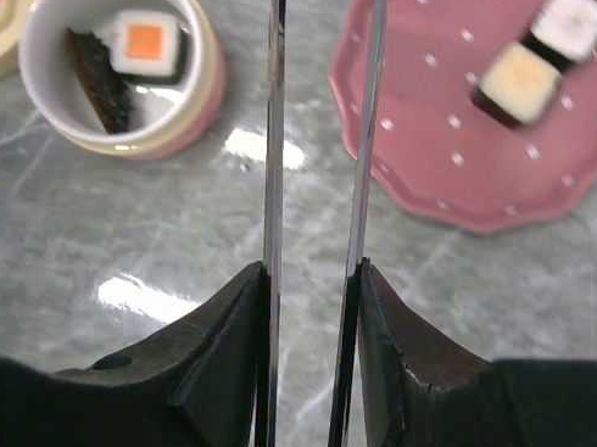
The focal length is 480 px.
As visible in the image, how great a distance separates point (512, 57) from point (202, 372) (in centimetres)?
28.9

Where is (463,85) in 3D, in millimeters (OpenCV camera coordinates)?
(110, -92, 312)

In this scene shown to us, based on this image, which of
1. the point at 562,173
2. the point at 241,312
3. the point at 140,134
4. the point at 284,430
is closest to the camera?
the point at 241,312

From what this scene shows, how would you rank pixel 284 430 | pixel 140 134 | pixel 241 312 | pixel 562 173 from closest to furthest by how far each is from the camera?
1. pixel 241 312
2. pixel 140 134
3. pixel 562 173
4. pixel 284 430

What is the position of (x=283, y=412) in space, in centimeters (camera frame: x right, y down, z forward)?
(-1.0, 12.8, 32.8)

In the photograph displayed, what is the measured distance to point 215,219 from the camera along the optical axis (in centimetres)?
33.4

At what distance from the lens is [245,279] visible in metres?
0.127

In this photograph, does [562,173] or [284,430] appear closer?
[562,173]

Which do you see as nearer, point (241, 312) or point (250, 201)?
point (241, 312)

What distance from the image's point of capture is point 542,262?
315 millimetres

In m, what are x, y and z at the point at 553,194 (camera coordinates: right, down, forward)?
(0.166, -0.019, 0.301)

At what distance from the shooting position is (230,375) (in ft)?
0.281

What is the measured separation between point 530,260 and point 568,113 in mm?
101

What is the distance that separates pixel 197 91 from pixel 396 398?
10.54 inches

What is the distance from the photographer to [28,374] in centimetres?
3.6

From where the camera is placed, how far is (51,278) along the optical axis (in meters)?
0.343

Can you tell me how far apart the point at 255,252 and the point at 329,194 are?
0.065 m

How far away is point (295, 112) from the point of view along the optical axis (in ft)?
1.084

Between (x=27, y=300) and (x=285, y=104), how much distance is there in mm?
226

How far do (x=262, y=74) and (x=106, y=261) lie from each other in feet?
0.553

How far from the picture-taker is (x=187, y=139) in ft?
1.032

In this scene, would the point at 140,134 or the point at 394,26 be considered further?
the point at 394,26

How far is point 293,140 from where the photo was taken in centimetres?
33.0
